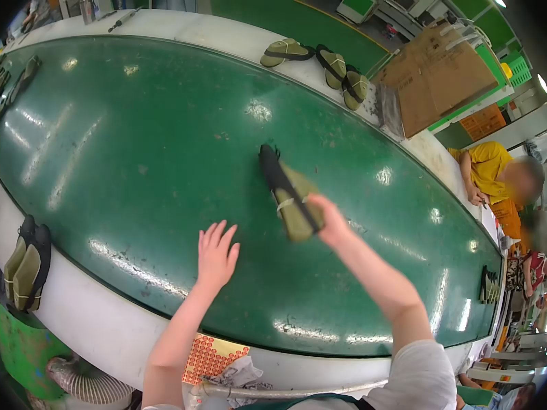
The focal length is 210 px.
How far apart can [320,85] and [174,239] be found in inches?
27.06

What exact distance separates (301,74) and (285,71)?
0.06 meters

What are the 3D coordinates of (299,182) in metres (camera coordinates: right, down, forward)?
(0.056, -0.049, 0.448)

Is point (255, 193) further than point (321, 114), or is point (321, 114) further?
point (321, 114)

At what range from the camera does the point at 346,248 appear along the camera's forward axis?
390 millimetres

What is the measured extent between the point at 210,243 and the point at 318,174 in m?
0.37

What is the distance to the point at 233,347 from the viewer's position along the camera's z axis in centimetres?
39.2

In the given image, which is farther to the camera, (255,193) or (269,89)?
(269,89)

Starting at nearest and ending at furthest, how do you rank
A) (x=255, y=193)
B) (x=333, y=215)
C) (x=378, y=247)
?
(x=333, y=215), (x=255, y=193), (x=378, y=247)

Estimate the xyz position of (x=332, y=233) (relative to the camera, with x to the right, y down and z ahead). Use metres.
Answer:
(0.119, 0.057, 0.408)

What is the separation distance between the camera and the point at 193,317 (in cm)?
35.9

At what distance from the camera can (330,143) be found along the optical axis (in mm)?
660

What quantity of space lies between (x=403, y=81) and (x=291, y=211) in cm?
89.4

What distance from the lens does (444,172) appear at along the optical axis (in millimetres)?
804

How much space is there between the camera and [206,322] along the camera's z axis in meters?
0.44

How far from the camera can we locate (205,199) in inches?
20.02

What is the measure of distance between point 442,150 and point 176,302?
1.32m

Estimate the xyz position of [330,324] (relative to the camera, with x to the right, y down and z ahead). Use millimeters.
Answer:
(166, 347, 520)

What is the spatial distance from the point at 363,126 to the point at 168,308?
0.89 m

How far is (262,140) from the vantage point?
59.1cm

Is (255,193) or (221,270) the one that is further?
(255,193)

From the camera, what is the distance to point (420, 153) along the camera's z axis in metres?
0.76

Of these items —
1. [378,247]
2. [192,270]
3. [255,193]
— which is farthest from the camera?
[378,247]
